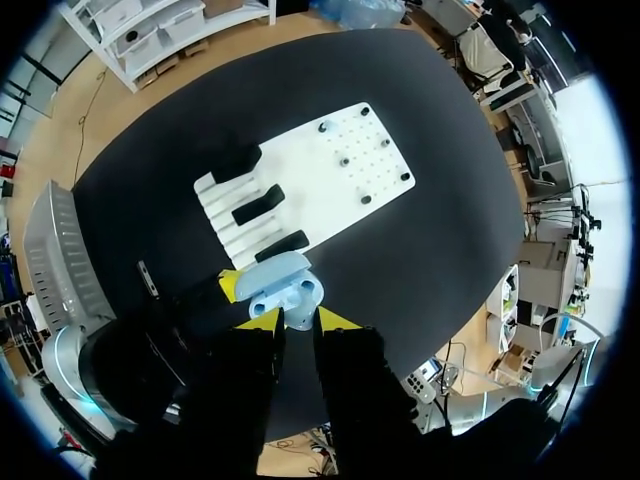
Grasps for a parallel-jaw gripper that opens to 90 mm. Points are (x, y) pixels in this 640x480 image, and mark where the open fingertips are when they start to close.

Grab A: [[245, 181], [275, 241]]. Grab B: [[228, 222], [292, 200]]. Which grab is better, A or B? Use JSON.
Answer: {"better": "B", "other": "blocked"}

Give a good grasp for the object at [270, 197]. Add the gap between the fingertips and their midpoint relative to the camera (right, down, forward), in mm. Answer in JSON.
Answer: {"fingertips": [[231, 220], [285, 190]], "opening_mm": 78, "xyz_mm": [-61, -35, 259]}

